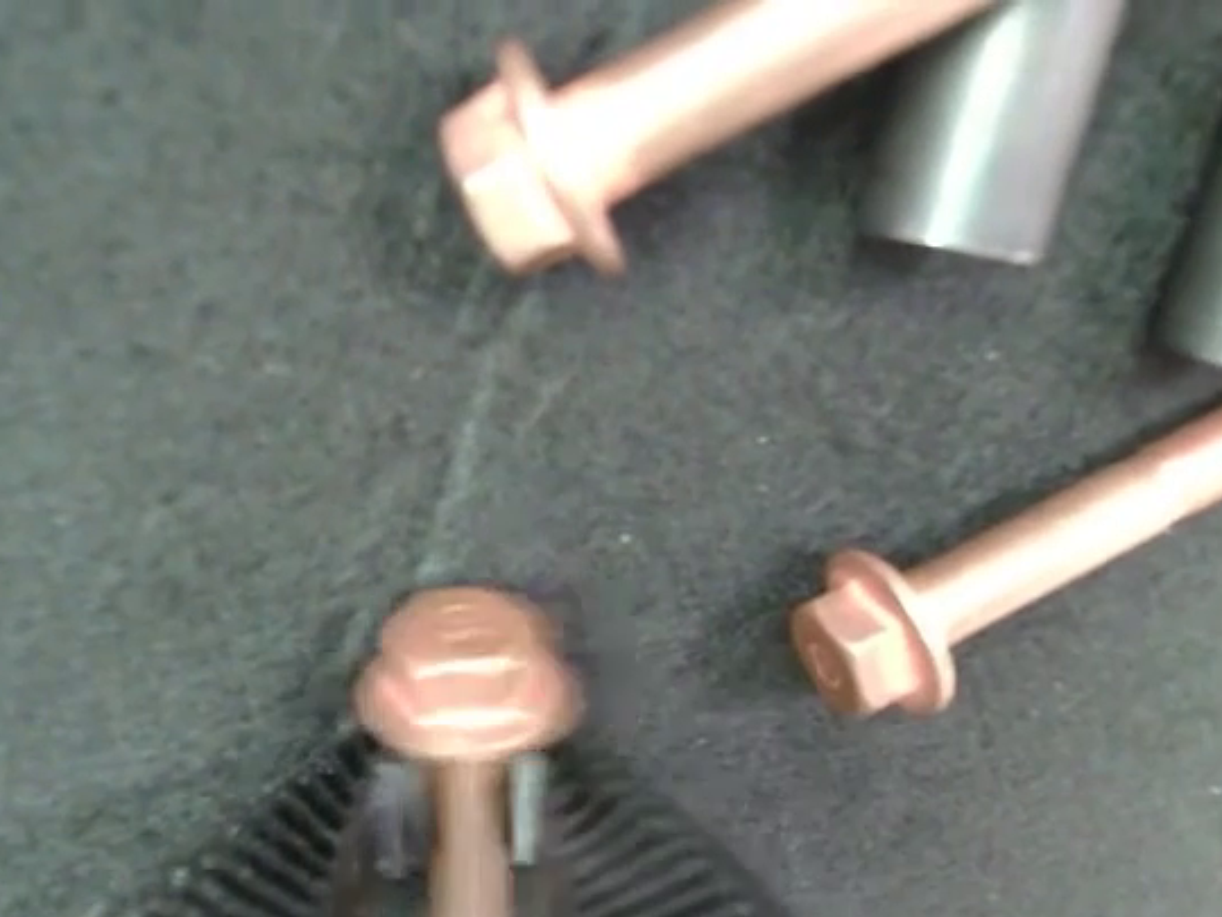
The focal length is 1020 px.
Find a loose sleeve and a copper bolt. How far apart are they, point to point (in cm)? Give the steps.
Loose sleeve: at (992, 114), depth ≈ 9.3 cm
Copper bolt: at (467, 678), depth ≈ 10.4 cm
Difference in the image plane ≈ 7.1 cm
Depth difference = 10.4 - 9.3 = 1.1 cm
Total distance = sqrt(difference in the image plane^2 + depth difference^2) = sqrt(7.1^2 + 1.1^2) = 7.2 cm
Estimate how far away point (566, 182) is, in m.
0.09
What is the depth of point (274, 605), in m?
0.11
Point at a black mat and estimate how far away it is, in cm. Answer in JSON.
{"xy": [75, 408], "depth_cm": 9.7}
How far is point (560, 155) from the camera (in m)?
0.09
